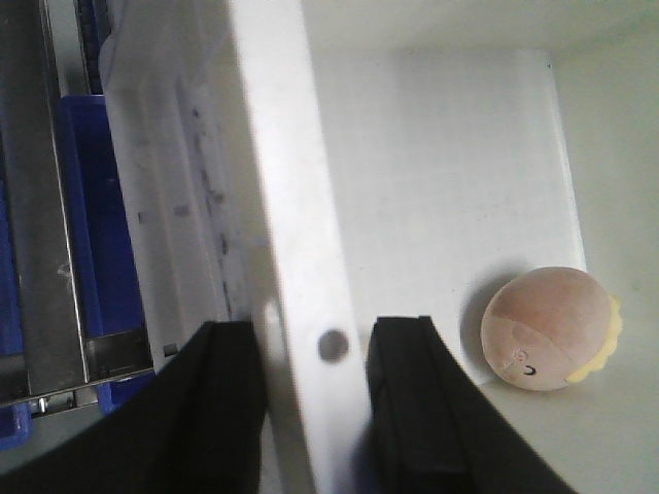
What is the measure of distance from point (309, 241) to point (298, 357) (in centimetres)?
1.9

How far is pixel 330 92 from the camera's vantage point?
33.1cm

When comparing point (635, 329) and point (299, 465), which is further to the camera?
point (635, 329)

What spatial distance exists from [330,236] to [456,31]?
0.326 m

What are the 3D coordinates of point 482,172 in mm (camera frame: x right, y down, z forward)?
(125, -40, 388)

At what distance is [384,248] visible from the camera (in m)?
0.352

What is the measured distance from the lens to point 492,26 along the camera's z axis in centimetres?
36.6

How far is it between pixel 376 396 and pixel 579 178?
39.6 centimetres

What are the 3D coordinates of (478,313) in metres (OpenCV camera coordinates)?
(0.121, 0.068, 0.385)

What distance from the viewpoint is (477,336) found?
0.366 m

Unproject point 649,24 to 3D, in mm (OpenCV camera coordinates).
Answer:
(227, -137, 349)

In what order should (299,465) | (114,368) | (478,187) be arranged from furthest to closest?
(478,187)
(114,368)
(299,465)

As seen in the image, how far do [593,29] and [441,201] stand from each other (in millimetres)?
173

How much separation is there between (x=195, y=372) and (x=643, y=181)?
38.3 cm

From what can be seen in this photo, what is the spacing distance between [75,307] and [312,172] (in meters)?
0.265

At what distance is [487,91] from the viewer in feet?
1.301

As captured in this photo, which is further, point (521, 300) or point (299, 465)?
point (521, 300)

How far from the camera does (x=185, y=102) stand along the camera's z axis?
0.155 m

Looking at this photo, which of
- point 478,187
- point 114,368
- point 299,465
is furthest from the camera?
point 478,187

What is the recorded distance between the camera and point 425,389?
82 millimetres

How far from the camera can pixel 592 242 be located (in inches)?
16.70

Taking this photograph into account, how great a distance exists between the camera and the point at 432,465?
67 mm
